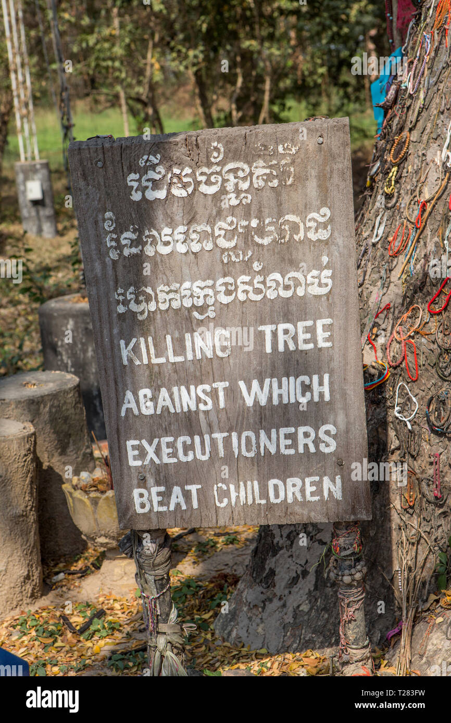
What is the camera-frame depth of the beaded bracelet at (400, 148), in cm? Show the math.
Edge pixels: (406, 131), (393, 165)
Actual span parallel to the image plane ≈ 16.9 cm
Span in pixels = √((406 - 393)² + (165 - 131)²) = 36 px
Focal length ≈ 690 px
Depth = focal length · actual span / span in pixels = 690 · 16.9 / 36 = 323.9 cm
